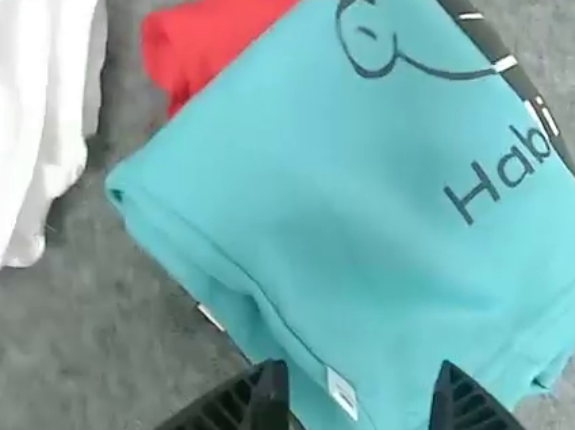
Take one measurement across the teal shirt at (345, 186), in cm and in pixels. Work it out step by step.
Actual size ~ 15.8 cm
Edges: (235, 62), (529, 393)
Size in pixels = sqrt((529 - 235)**2 + (393 - 62)**2) = 443 px
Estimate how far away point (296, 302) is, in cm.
18.5
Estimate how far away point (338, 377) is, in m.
0.19
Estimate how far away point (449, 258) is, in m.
0.21
